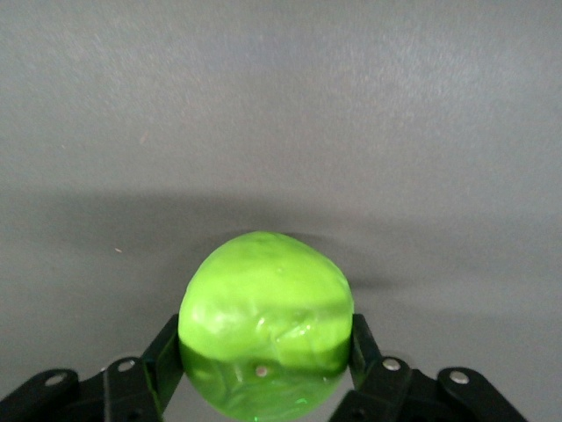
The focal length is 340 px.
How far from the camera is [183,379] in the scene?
195 millimetres

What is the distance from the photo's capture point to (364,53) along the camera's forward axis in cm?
16.0

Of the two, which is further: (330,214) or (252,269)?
(330,214)

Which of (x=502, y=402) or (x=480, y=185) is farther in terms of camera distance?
(x=480, y=185)

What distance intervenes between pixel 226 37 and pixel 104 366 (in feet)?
0.633

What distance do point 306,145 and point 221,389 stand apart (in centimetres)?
11.3

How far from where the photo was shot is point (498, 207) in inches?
6.79

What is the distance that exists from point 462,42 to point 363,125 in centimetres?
5.9

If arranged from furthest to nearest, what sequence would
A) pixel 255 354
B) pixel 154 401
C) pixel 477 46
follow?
pixel 477 46, pixel 255 354, pixel 154 401

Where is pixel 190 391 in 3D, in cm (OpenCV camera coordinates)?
(-5.4, 10.5, 19.8)

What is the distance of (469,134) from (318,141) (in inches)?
2.92

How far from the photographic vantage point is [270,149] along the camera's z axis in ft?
0.558

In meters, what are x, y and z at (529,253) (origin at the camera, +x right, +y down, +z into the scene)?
(0.129, 0.022, 0.177)

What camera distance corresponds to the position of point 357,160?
0.558 feet

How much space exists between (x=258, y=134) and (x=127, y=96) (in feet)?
0.221

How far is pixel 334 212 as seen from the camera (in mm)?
175

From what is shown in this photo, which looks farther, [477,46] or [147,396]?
[477,46]

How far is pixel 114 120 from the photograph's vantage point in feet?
0.556

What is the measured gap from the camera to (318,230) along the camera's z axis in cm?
17.7

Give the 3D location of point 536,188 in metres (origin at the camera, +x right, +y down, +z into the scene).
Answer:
(0.128, -0.012, 0.170)

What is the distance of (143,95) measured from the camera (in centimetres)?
16.7

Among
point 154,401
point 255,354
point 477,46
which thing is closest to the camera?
point 154,401

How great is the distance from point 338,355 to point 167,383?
2.67 inches
